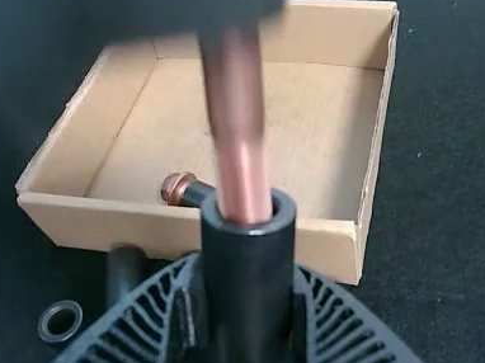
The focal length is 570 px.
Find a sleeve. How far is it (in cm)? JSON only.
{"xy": [246, 244], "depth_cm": 10.9}
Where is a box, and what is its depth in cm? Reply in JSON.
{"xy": [347, 232], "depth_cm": 23.2}
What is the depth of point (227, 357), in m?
0.124
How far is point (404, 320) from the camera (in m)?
0.240
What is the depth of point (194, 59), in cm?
36.4
